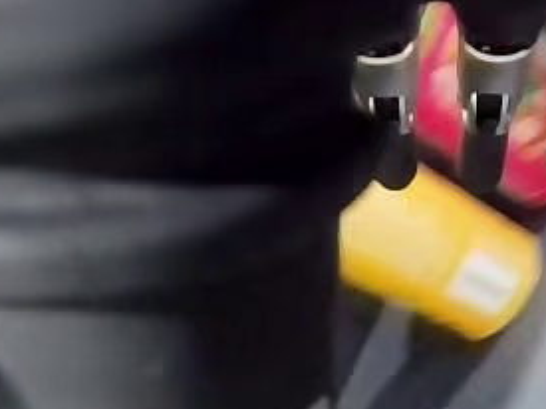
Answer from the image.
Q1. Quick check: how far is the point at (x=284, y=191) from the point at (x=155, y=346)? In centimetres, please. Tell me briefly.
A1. About 3.0 centimetres apart.

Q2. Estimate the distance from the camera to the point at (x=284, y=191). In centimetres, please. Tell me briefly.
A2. Estimated at 7.6 centimetres.

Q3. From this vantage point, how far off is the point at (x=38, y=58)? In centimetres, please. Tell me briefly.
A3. Somewhere near 6.1 centimetres.

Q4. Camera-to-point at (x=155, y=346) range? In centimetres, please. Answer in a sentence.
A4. Its depth is about 8.7 centimetres.

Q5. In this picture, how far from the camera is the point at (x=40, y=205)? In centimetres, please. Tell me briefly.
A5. 7.6 centimetres, roughly.

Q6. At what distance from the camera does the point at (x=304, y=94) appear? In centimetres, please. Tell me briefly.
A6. 7.0 centimetres.

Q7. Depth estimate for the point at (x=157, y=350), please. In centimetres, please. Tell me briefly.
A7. About 8.7 centimetres.

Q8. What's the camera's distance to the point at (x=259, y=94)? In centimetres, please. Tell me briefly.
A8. 6.6 centimetres.

